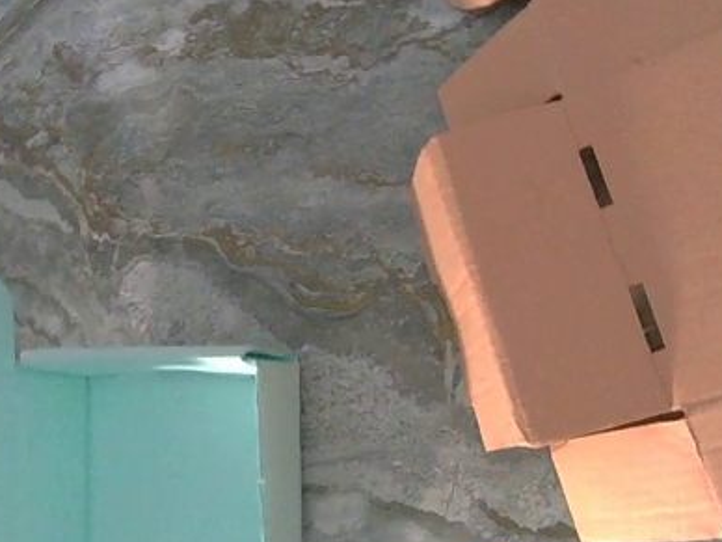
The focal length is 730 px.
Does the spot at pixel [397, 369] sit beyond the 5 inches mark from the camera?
yes

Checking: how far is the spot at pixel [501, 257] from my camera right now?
Somewhere near 22.0 centimetres.

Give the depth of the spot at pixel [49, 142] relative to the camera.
37.1 centimetres, roughly.

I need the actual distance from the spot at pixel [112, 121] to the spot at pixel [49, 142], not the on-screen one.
Roughly 4.4 centimetres.

